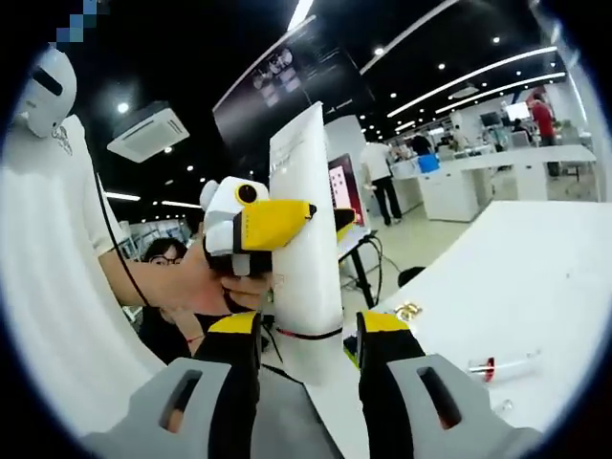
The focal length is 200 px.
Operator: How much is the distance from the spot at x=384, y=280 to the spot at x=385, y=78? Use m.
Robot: 3.85
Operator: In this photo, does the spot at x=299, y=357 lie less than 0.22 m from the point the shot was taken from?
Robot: Yes.
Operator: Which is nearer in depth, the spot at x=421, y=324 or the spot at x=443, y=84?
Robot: spot at x=421, y=324
